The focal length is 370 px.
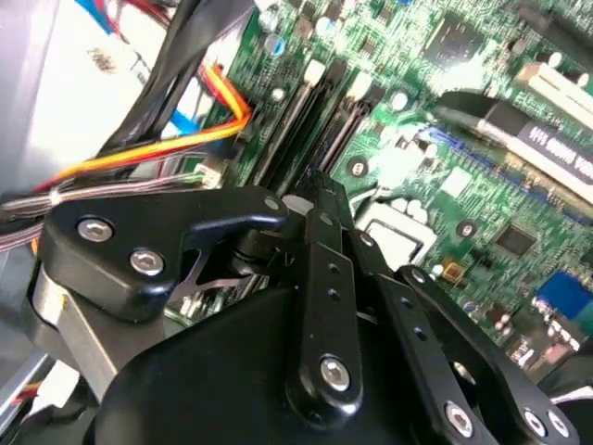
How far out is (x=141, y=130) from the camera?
0.14 m

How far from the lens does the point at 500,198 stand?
0.20 meters

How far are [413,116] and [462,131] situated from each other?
4.0 centimetres

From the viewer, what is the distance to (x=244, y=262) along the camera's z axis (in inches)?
4.48

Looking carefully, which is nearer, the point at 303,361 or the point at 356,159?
the point at 303,361

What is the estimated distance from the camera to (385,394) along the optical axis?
0.07 meters

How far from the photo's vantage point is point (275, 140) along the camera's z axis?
0.18 metres

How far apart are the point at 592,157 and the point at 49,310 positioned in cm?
16.4

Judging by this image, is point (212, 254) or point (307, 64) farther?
point (307, 64)

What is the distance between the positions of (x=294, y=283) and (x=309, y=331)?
0.02m

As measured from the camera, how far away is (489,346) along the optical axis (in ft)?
0.34

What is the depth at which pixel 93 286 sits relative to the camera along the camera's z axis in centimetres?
6.9

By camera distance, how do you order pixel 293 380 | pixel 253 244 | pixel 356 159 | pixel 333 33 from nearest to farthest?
pixel 293 380 < pixel 253 244 < pixel 333 33 < pixel 356 159

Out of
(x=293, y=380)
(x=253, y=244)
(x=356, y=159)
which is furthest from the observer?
(x=356, y=159)

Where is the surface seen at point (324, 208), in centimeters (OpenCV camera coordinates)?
(1.1, -0.4, 13.9)

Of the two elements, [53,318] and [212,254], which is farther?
[212,254]

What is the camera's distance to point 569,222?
210 millimetres

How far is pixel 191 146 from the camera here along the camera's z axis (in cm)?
14.5

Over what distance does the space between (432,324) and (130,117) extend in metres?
0.12

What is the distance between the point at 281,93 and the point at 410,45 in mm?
65

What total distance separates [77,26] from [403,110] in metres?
0.17

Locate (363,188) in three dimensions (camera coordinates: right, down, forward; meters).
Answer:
(0.037, -0.017, 0.200)

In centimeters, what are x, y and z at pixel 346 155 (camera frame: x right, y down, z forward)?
(2.7, -3.4, 19.3)
